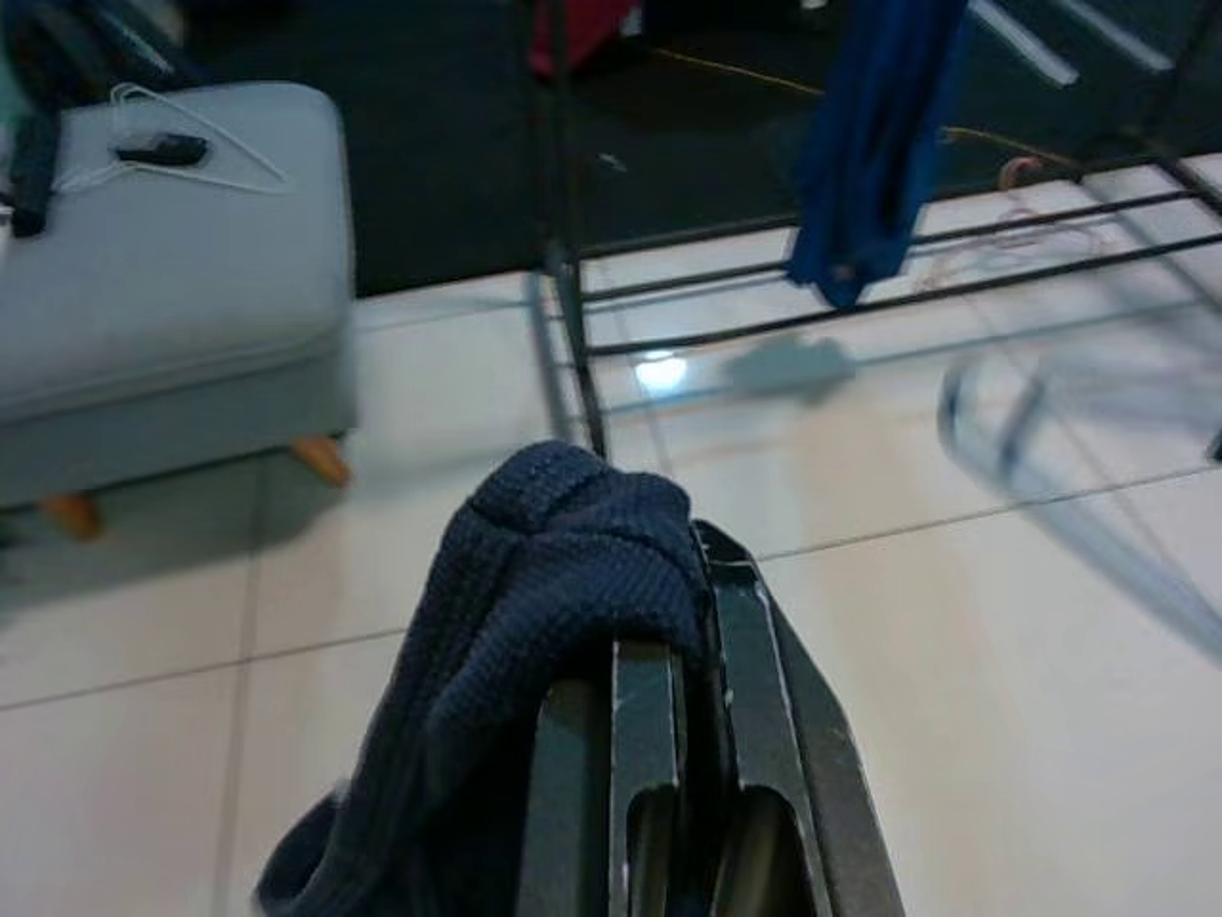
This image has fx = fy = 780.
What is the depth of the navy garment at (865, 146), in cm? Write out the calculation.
Real span ≈ 13.5 cm
Opposite edges: (812, 137), (934, 160)
Span in the image = √((934 − 812)² + (160 − 137)²) = 124 px
Depth = focal length × real span / span in the image = 780 × 13.5 / 124 = 84.9 cm
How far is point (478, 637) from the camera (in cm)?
8.7
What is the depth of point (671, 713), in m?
0.070
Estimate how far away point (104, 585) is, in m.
0.998
